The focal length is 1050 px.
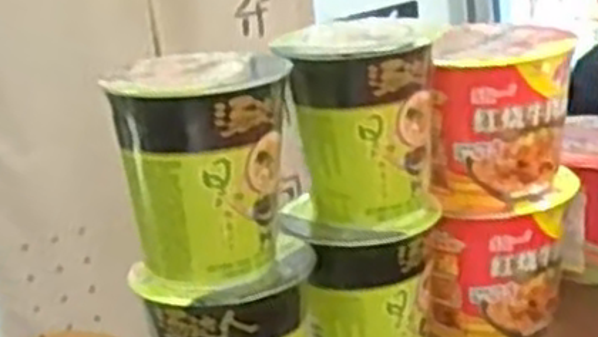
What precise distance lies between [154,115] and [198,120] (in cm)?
2.6

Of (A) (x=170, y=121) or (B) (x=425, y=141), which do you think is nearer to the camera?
(A) (x=170, y=121)

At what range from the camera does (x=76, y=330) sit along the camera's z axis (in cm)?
193.5

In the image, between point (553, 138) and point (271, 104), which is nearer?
point (271, 104)

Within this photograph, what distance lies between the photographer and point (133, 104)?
623mm

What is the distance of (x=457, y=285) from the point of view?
777mm

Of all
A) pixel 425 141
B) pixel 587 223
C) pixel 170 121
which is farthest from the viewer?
pixel 587 223

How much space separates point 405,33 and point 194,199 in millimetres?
184

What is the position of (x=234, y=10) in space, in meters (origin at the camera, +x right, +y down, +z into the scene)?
(-0.139, -0.340, 2.256)

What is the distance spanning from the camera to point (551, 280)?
0.787 metres

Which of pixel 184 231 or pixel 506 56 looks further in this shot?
pixel 506 56

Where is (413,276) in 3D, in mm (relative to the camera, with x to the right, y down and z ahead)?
(77, 73, 708)

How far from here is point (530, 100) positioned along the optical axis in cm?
73.3

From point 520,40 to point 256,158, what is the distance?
26.4 centimetres

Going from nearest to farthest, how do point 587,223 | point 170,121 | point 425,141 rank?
point 170,121, point 425,141, point 587,223

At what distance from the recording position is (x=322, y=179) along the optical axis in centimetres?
69.9

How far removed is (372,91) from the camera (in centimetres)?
66.8

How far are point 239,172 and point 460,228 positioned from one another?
0.210 m

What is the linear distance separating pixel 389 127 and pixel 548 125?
140mm

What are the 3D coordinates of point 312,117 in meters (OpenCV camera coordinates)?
(0.009, -0.034, 0.692)

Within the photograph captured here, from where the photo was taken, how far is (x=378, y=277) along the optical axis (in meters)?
0.700

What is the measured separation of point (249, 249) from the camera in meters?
0.641
